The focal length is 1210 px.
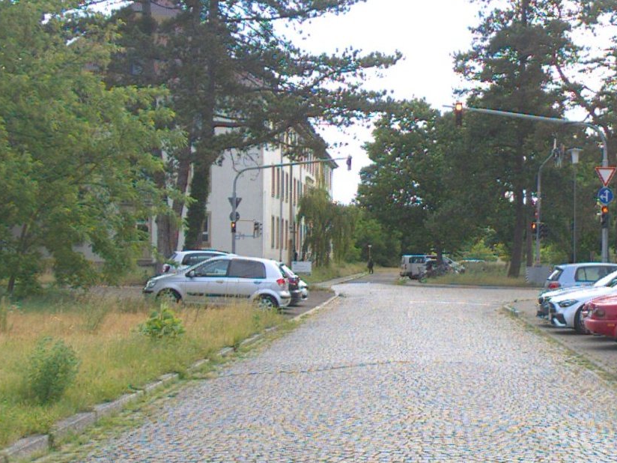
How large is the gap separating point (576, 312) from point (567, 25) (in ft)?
153

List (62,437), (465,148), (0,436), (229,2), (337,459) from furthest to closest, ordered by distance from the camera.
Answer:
(465,148) > (229,2) > (62,437) > (0,436) > (337,459)

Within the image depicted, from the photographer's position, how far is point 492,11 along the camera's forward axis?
72420mm

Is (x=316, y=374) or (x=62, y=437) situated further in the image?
(x=316, y=374)

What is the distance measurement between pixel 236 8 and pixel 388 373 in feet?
133

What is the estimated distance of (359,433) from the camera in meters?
10.4

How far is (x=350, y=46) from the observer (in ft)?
173

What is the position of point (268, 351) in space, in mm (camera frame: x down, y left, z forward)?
(1900, 648, 20127)

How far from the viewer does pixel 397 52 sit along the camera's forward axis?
174 ft

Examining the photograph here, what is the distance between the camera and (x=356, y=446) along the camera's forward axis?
31.6ft

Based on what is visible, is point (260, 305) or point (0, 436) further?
point (260, 305)

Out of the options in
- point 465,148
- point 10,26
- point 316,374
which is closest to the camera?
point 316,374

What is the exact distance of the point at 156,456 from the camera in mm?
9665

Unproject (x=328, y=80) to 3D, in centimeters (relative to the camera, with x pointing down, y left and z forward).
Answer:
(-621, -88, 5254)

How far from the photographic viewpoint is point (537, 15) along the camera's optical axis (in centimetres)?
7503

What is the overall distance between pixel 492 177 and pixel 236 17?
69.2 feet

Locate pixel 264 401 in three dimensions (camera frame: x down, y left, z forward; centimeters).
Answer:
(174, 47, 1306)

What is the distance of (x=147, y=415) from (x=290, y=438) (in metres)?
2.74

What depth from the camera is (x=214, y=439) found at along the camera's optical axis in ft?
34.3

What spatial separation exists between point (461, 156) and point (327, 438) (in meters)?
65.6

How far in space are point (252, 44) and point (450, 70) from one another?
25.3m

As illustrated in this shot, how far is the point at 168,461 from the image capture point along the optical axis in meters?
9.51

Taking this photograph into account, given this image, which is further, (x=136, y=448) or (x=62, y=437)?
(x=62, y=437)
